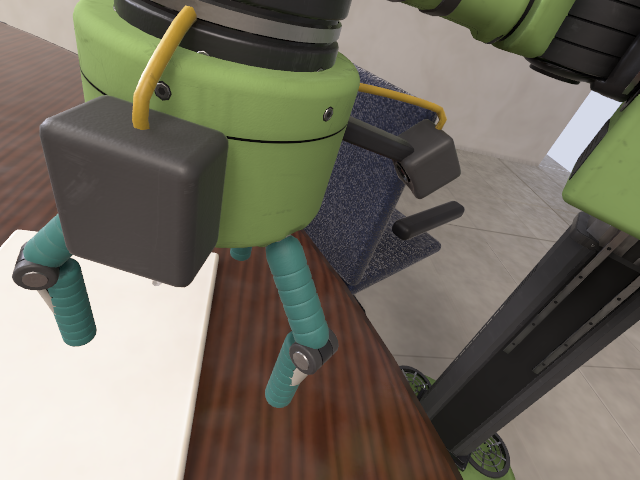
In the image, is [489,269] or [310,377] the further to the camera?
[489,269]

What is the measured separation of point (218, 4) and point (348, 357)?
0.399m

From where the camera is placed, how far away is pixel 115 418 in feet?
0.988

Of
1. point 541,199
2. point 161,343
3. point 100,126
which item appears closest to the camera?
point 100,126

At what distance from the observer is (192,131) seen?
3.11 inches

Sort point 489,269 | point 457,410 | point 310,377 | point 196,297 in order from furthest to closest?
point 489,269 → point 457,410 → point 196,297 → point 310,377

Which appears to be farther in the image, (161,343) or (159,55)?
(161,343)

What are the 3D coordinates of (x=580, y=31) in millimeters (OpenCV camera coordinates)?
(243, -194, 331)

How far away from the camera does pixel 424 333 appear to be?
59.45 inches

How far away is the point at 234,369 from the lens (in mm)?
375

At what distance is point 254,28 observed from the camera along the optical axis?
0.082 m

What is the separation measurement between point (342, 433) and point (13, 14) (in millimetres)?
3546

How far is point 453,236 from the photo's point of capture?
220.5 centimetres

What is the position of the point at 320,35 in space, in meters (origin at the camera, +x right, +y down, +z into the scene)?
(0.000, -0.053, 0.093)

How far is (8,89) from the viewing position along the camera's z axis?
699 millimetres

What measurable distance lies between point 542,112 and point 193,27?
414.6 cm

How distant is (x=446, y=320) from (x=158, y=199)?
169.1 cm

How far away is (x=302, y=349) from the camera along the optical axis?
0.134 m

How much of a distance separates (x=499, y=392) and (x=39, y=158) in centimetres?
93.6

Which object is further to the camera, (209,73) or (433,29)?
(433,29)

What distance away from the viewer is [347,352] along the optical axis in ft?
1.408

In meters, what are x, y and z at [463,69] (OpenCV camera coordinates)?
(1.242, -1.476, 3.079)

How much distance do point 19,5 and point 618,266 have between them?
361.1 cm
